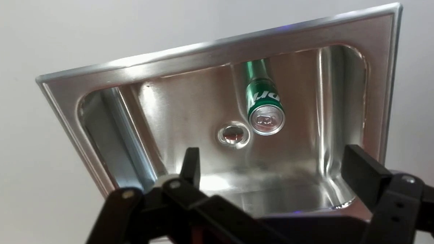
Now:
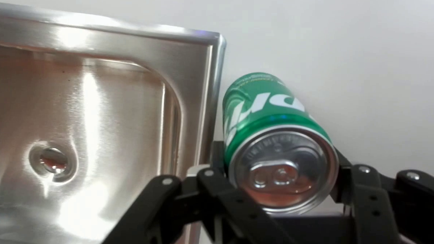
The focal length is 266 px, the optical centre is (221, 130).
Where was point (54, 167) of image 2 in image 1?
[236, 139]
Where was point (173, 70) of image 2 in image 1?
[363, 42]
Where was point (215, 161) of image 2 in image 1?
on the gripper
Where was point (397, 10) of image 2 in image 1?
out of view
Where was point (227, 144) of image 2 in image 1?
moved
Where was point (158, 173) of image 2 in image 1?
[316, 120]
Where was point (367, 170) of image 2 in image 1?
on the gripper
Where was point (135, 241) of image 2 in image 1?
on the gripper
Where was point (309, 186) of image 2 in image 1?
moved
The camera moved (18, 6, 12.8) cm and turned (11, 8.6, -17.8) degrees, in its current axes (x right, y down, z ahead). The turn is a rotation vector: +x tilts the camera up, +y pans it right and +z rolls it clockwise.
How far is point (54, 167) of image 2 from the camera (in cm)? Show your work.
Same point in image 1: (236, 139)
Lens distortion: small
With the camera's turn undone = (236, 139) rotated by (-11, -8.6, 17.8) degrees = (185, 189)
Shift in x = 185 - 54 = 131 px
Pixels from centre = 185 - 221 = -36 px
Depth = (focal length * move right - pixels from centre * move ahead) / shift = (266 * 18 - (-36) * 12.8) / 131 = (4788 - (-460.8)) / 131 = 5248.8 / 131 = 40.1 cm
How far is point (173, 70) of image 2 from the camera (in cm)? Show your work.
Same point in image 1: (363, 42)
Lens distortion: small
With the camera's turn undone = (363, 42) rotated by (-11, -8.6, 17.8) degrees = (323, 136)
Shift in x = 323 - 173 = 150 px
Pixels from centre = 323 - 221 = 102 px
Depth = (focal length * move right - pixels from centre * move ahead) / shift = (266 * 18 - 102 * 12.8) / 150 = (4788 - 1305.6) / 150 = 3482.4 / 150 = 23.2 cm
